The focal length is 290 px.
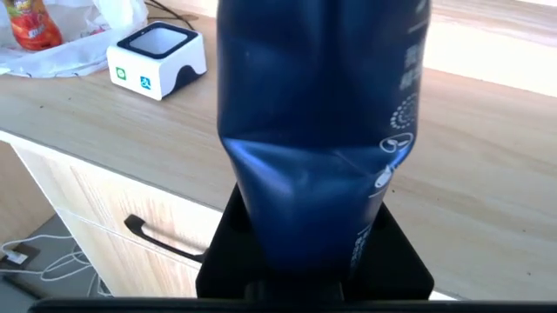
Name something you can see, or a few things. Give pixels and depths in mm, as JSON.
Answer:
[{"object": "blue tube", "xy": [322, 165], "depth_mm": 55}]

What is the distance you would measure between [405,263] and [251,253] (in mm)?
39

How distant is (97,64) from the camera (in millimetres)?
459

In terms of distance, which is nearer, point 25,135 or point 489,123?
point 25,135

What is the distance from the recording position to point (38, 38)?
0.49 meters

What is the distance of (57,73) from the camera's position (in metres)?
0.42

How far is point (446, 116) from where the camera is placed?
19.98 inches

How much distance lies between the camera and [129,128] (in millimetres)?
391

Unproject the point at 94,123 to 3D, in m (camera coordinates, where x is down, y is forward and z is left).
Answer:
(-0.048, 0.390, 0.254)

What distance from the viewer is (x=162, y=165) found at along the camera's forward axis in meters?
0.35

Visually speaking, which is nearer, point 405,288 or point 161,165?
point 405,288

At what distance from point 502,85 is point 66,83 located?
0.81 m

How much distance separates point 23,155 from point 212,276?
0.45m

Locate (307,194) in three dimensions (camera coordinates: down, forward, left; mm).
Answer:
(7, 57, -6)

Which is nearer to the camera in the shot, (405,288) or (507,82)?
(405,288)

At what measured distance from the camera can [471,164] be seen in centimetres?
43.3

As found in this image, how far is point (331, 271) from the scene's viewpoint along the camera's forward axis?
0.225ft

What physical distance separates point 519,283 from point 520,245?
0.06m
